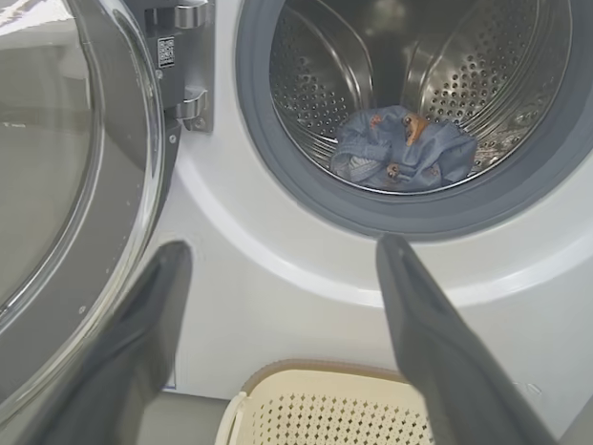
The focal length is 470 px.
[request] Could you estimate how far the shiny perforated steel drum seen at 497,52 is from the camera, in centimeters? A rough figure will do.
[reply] roughly 66 centimeters
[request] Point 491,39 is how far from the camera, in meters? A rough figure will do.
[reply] roughly 0.65 meters
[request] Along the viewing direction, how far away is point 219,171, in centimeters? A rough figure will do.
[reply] roughly 44 centimeters
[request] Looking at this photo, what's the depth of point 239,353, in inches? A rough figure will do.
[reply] roughly 22 inches
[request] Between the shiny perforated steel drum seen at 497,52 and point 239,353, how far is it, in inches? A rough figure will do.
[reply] roughly 22 inches
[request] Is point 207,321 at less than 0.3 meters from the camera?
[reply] no
